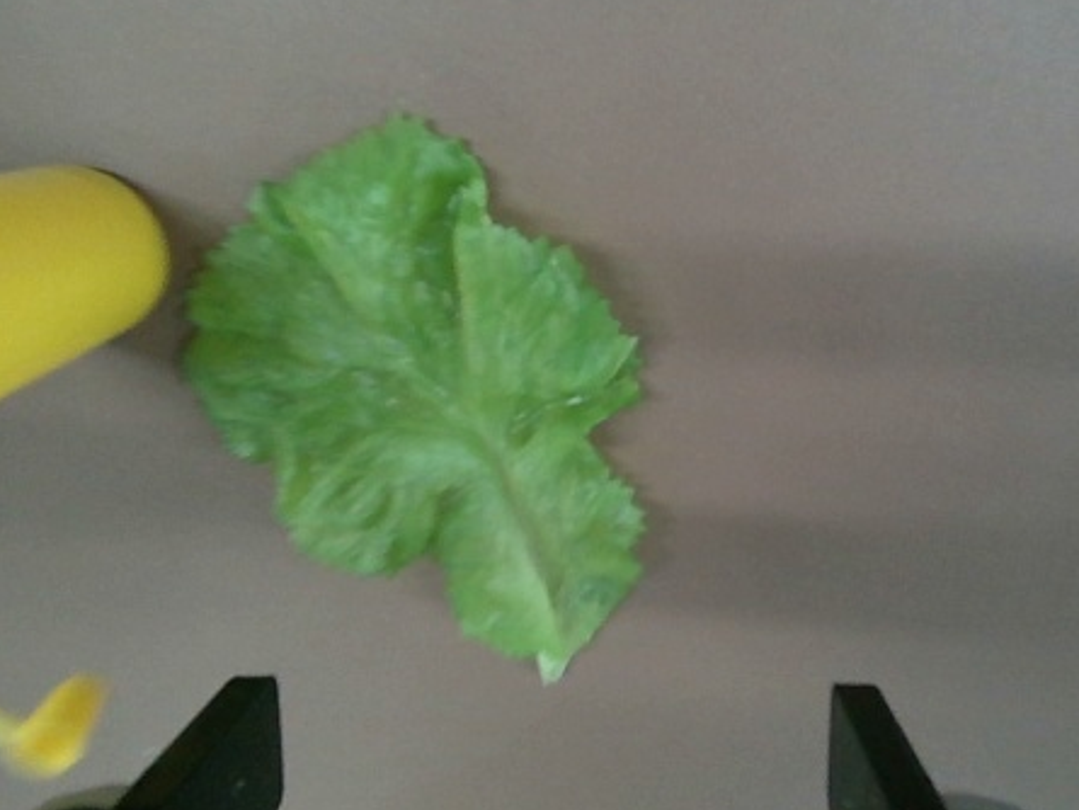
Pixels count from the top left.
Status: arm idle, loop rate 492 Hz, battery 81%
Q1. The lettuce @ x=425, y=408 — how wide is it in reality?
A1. 108 mm

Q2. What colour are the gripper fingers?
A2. Black

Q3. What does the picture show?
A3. A green leaf of lettuce lies on a plain brownish-grey surface between two partly visible yellow objects on the left and dark gripper fingers at the bottom.

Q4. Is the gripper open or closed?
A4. Open

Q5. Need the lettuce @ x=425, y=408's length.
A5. 153 mm

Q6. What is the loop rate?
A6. 492 Hz

